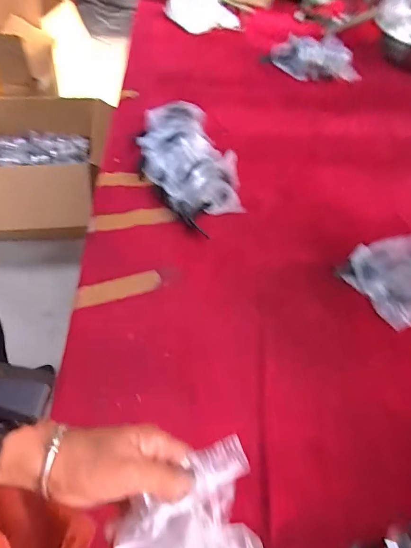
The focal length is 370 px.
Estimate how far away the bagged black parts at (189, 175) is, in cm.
70.0
